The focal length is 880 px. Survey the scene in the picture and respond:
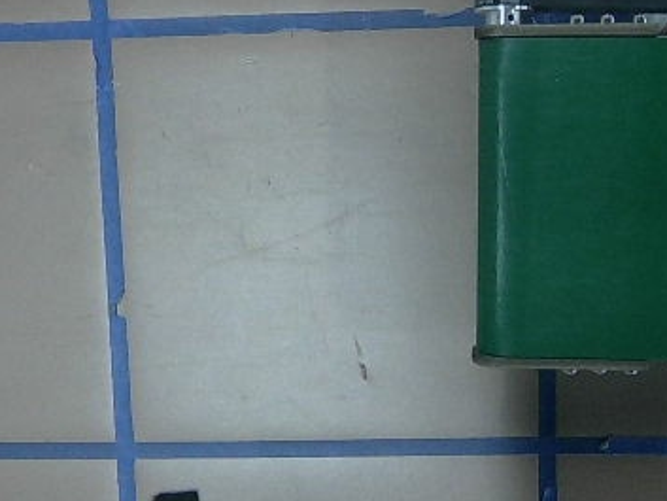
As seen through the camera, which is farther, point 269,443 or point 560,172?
point 269,443

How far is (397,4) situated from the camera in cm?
46.1

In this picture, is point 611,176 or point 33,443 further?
point 33,443

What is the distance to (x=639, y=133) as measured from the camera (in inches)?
15.34

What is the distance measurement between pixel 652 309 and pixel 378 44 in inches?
7.74

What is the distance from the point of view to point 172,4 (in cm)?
47.4

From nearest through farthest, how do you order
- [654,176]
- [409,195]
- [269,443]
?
[654,176] → [409,195] → [269,443]

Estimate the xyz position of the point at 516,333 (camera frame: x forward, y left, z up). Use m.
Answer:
(0.410, -0.086, -0.039)

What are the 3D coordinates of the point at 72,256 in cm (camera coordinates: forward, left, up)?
(50.6, 14.6, -0.3)

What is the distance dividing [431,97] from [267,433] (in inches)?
8.35

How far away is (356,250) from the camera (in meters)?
0.49

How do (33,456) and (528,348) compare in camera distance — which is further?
(33,456)

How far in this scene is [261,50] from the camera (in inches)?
18.62

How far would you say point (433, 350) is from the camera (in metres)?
0.49

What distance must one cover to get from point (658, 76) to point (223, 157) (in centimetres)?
23.3

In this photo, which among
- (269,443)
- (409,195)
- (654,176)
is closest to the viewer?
(654,176)

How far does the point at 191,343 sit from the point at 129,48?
168mm

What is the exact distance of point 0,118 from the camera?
1.627 feet

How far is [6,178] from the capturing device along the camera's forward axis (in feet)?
1.65

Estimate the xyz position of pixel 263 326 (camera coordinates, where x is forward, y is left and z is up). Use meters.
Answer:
(0.500, 0.039, -0.042)

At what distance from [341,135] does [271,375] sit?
14.2 cm

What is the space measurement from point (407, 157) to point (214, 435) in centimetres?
19.4

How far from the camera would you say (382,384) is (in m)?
0.50
